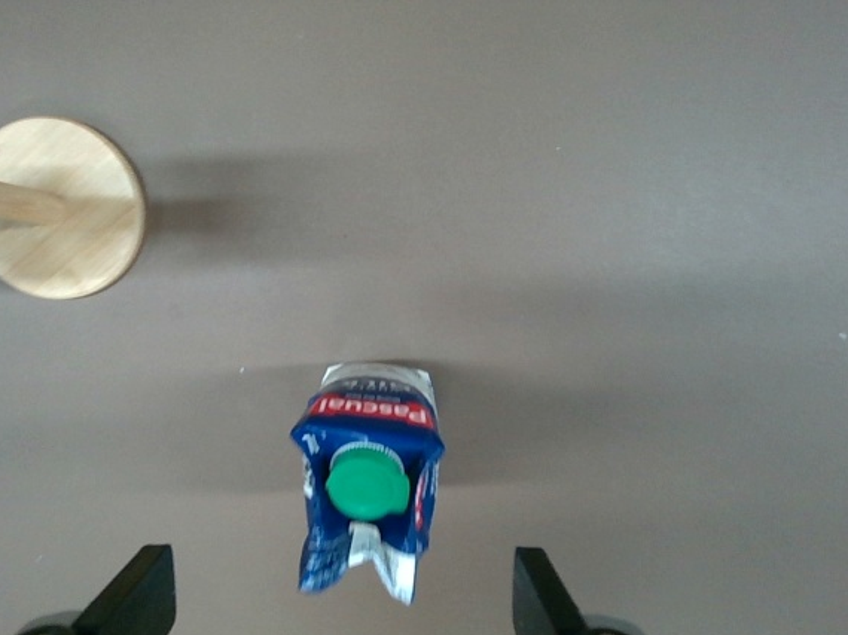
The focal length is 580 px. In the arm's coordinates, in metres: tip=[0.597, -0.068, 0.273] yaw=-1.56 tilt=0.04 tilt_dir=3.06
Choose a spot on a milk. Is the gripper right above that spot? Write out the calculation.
Milk: at (368, 476)
Spot straight below the gripper: (355, 487)
Gap right in the picture ≈ 0.005 m
Gap up in the picture ≈ 0.005 m
Picture right, in the arm's axes = (cos(yaw), sin(yaw)) = (cos(-1.56), sin(-1.56)) = (0.011, -1.000)
Picture up, in the arm's axes = (-sin(yaw), cos(yaw)) = (1.000, 0.011)
Move = gap right · picture right + gap up · picture up = 0.005 · (0.011, -1.000) + 0.005 · (1.000, 0.011) = (0.005, -0.005) m
Target = tip + move = (0.597, -0.068) + (0.005, -0.005) = (0.602, -0.073) m
Length of the move = √(0.005² + (-0.005)²) = 0.007 m
Lined up (within 0.02 m)? 0.007 < 0.02, so yes
